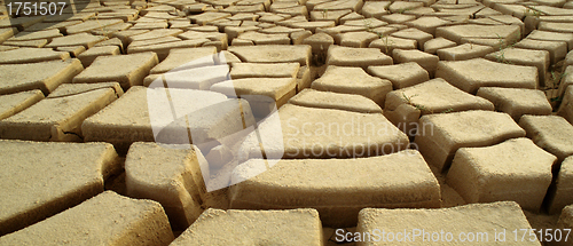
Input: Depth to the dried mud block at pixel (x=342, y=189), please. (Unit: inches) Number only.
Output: 18.5
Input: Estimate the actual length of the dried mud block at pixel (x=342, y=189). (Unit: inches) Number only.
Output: 9.4
